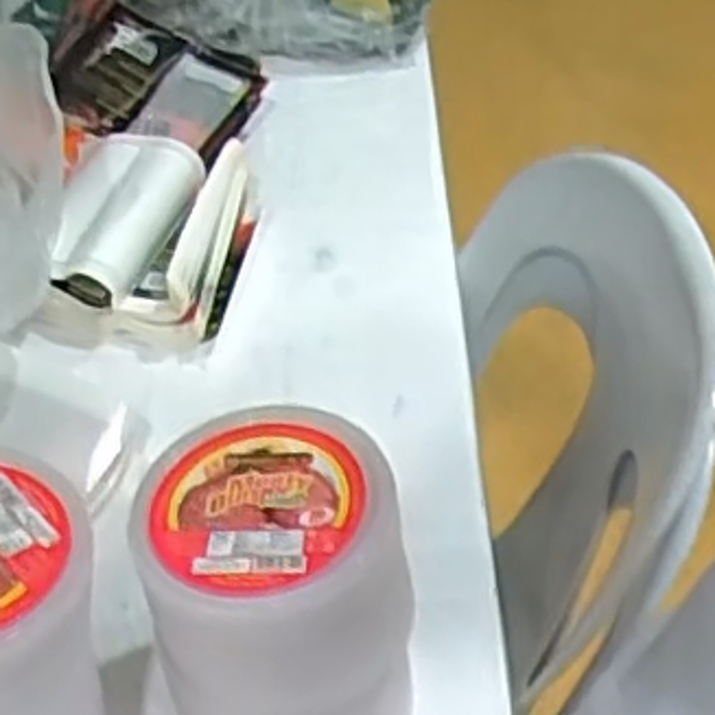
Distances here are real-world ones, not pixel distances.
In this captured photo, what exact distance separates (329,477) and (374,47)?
613 millimetres

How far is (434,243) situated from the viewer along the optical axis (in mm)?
933

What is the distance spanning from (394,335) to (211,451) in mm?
303

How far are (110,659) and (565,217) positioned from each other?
431 mm

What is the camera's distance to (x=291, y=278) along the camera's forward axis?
923 mm

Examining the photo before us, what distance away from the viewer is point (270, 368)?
2.868 ft

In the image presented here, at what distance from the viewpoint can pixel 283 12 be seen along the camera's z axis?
3.538 ft

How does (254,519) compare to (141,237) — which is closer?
(254,519)

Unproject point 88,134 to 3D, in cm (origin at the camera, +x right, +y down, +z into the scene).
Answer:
(-20.8, -17.3, 97.6)

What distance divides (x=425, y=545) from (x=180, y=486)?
0.20m

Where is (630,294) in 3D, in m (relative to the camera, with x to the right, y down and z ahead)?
(0.178, -0.042, 0.825)

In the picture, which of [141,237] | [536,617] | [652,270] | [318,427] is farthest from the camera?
[536,617]

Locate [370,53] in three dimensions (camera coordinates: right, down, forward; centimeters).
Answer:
(1.1, -26.8, 110.5)

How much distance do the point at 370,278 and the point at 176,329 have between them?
15.1cm

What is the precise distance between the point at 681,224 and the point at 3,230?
43.1cm

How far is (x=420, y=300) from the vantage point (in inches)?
35.55

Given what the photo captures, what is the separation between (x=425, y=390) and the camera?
0.83 meters

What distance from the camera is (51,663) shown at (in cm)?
51.3

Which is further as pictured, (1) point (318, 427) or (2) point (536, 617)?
(2) point (536, 617)

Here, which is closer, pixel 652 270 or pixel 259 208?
pixel 652 270

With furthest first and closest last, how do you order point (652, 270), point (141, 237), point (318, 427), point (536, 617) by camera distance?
point (536, 617), point (141, 237), point (652, 270), point (318, 427)

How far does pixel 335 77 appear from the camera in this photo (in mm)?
1104

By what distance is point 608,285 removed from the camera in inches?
33.94
